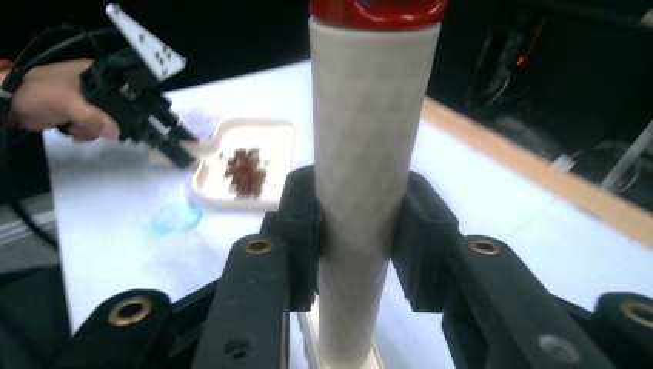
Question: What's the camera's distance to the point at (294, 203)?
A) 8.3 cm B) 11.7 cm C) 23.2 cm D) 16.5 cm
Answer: A

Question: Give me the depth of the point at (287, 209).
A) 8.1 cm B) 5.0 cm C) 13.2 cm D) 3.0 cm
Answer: A

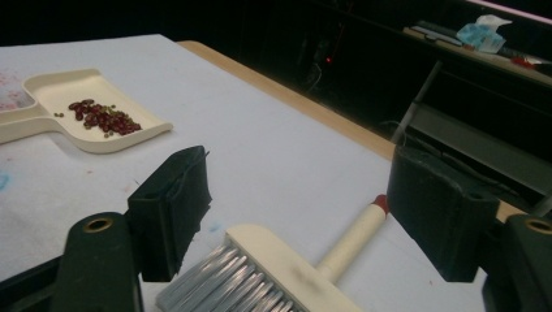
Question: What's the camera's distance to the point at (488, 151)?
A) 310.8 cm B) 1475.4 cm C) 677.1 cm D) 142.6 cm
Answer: D

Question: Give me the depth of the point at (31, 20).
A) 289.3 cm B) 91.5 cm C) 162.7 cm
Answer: B

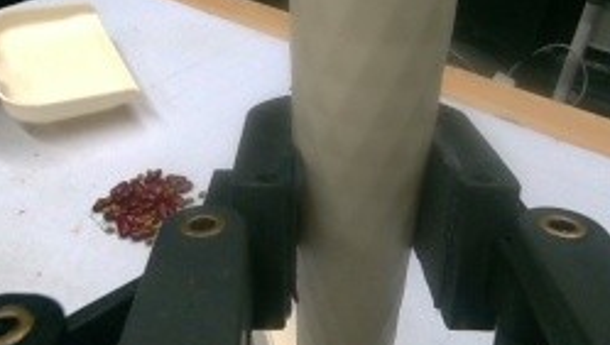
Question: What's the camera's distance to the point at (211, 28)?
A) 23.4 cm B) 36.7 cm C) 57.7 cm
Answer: C

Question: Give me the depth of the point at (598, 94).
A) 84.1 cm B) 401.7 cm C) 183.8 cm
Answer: C

